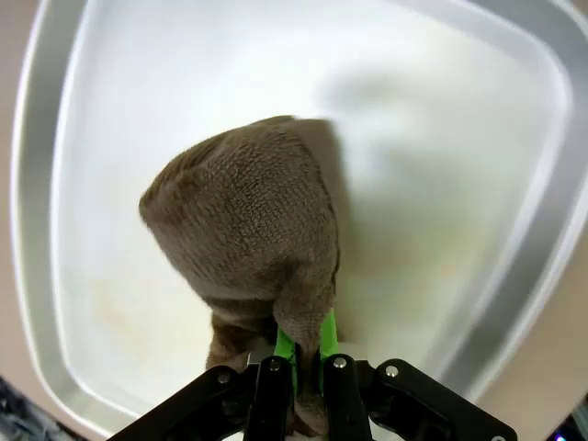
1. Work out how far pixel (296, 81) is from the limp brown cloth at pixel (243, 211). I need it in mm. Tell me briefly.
Approximately 70 mm.
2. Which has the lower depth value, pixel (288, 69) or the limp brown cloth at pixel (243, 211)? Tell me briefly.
The limp brown cloth at pixel (243, 211) is nearer the lens.
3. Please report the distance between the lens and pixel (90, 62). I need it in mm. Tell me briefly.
Roughly 147 mm.
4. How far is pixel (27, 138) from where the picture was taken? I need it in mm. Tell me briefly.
Roughly 145 mm from the viewpoint.
